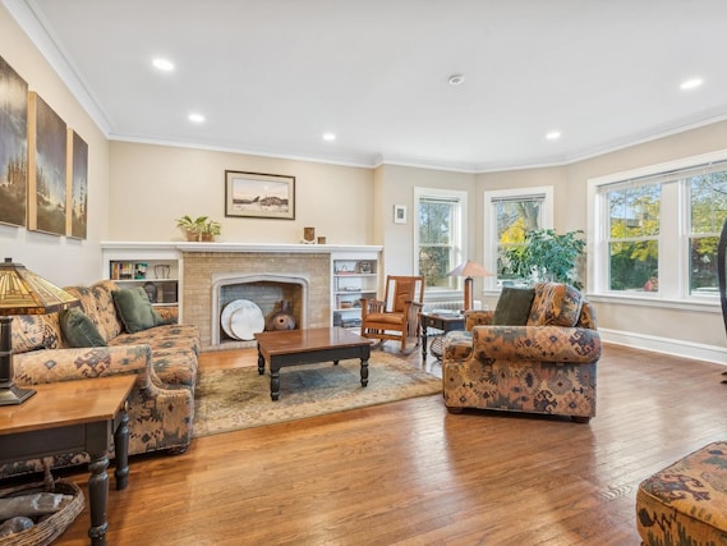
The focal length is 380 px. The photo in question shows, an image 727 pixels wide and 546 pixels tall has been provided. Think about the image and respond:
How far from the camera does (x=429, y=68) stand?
3.13 m

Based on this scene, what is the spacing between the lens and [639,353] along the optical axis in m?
4.57

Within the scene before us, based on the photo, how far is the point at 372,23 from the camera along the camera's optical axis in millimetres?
2548

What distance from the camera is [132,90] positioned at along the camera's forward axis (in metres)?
3.54

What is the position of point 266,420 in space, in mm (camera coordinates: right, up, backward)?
(-682, -1031, -2648)

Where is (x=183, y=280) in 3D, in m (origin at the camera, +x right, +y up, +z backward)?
(-2.24, -0.09, -4.69)

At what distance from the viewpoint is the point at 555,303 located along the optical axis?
270cm

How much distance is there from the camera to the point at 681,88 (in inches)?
137

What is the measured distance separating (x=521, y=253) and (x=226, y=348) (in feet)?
14.1

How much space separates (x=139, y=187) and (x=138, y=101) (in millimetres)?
1255

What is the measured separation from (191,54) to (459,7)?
2.02 m

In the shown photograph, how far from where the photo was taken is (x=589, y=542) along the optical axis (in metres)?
1.51

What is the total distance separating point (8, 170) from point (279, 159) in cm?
343

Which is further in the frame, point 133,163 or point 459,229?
point 459,229

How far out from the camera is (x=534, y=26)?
2566 millimetres

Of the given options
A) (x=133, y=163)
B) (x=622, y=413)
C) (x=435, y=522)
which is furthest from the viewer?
(x=133, y=163)

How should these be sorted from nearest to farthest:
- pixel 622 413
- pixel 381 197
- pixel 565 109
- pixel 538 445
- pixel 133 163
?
pixel 538 445, pixel 622 413, pixel 565 109, pixel 133 163, pixel 381 197

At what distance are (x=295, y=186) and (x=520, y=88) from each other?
3.16 metres

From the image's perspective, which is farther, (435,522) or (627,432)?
(627,432)

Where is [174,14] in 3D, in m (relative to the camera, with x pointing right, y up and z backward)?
(-1.24, 1.69, -2.47)

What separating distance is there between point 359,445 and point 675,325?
435cm

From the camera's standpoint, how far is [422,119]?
4.24 m

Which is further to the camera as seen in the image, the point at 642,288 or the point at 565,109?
the point at 642,288
